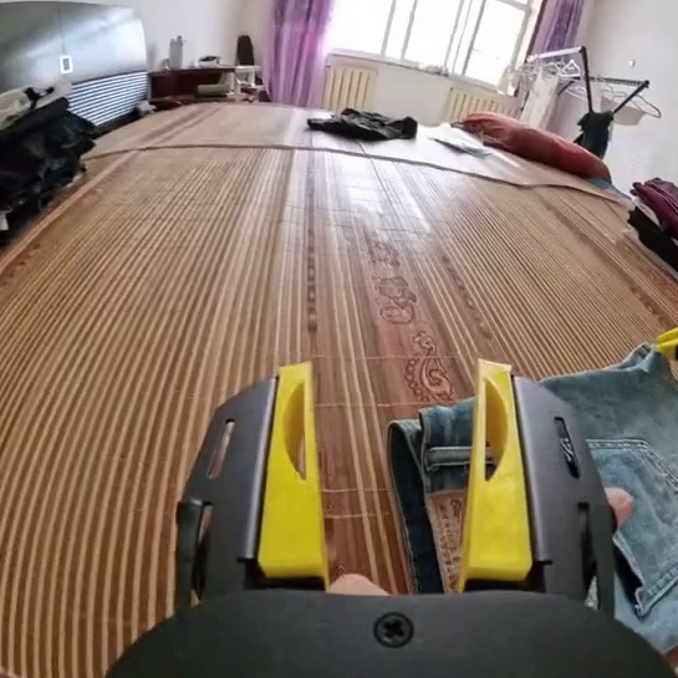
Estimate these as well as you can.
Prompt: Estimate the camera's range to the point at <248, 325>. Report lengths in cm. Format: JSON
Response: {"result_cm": 42}

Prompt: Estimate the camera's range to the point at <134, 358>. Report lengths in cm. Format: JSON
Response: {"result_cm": 37}

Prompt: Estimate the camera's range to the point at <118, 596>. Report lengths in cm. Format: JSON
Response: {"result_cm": 20}

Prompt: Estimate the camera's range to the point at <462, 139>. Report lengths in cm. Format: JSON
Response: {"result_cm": 152}

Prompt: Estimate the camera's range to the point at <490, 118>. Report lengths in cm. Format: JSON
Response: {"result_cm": 158}

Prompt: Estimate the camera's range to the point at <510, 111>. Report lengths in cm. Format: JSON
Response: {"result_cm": 388}

